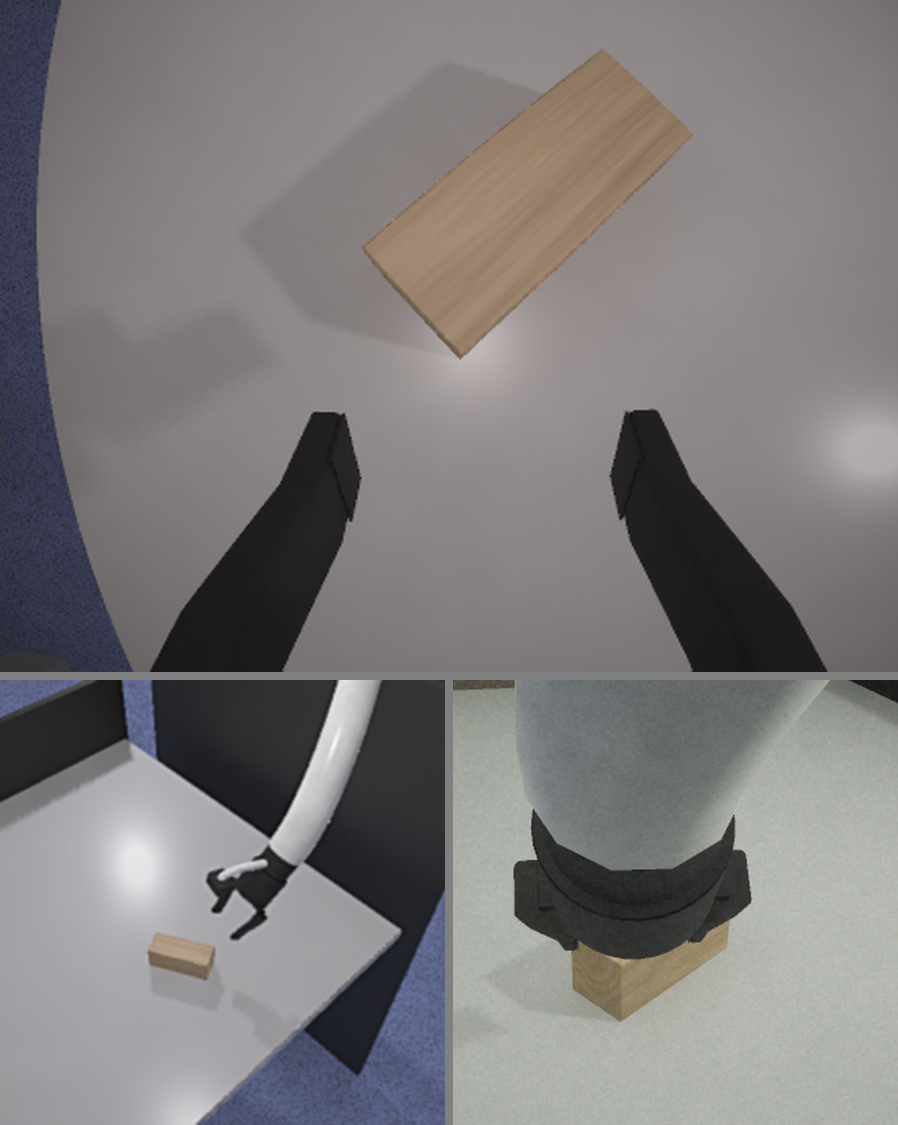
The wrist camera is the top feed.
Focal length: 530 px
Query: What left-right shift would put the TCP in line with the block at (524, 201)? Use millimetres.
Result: 14 right
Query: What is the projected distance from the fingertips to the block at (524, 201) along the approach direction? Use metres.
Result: 0.084
